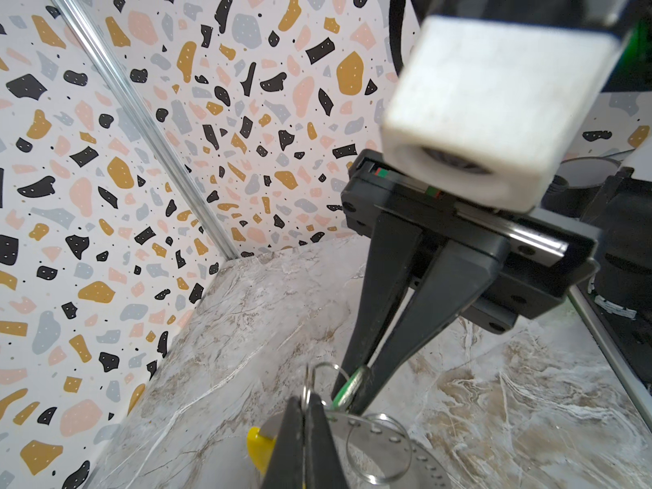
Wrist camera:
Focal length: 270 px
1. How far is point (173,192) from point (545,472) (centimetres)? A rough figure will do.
83 centimetres
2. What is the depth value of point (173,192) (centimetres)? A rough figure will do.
71 centimetres
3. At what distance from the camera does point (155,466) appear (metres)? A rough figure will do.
0.38 metres
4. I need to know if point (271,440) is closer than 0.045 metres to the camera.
nope
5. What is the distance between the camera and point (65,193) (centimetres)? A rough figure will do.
48 centimetres
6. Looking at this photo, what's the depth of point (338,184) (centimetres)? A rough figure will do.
68 centimetres
